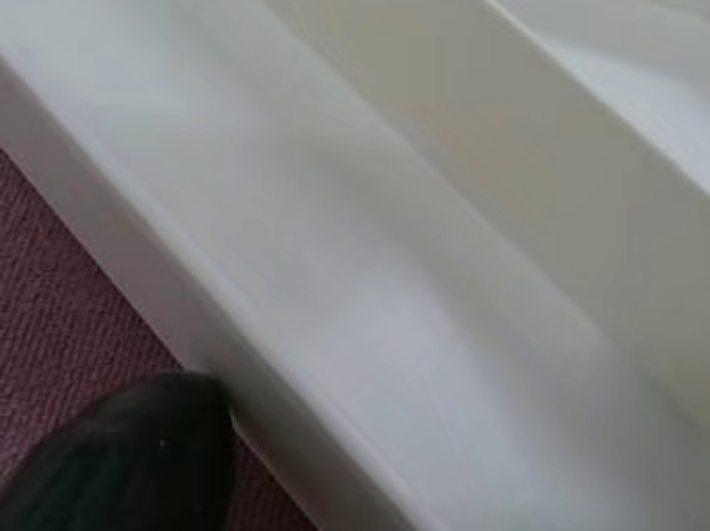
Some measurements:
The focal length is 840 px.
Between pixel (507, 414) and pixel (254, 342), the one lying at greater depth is pixel (507, 414).
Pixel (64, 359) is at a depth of 12 cm.
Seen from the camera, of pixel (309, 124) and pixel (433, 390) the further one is pixel (309, 124).
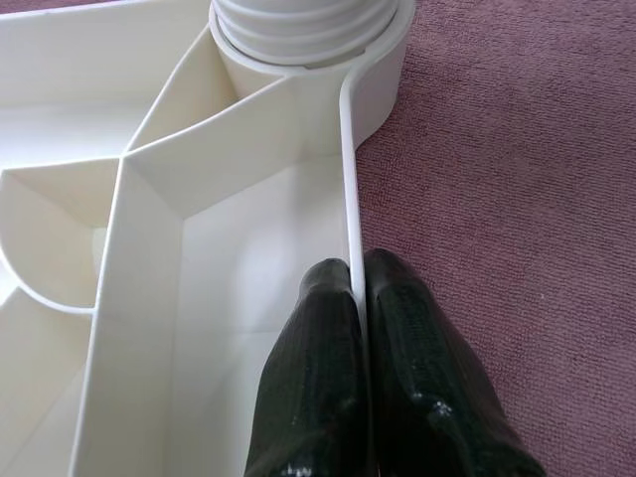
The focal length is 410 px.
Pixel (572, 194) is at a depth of 13 cm.
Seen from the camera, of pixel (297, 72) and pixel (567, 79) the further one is pixel (567, 79).
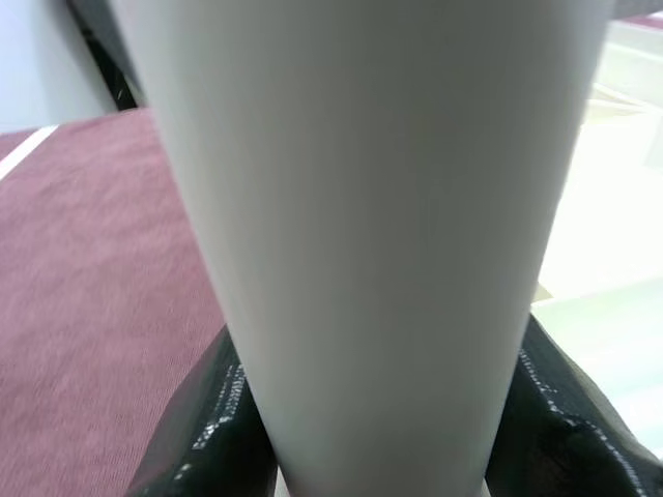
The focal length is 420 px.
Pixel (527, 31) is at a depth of 4 cm.
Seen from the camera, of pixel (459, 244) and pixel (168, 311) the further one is pixel (168, 311).
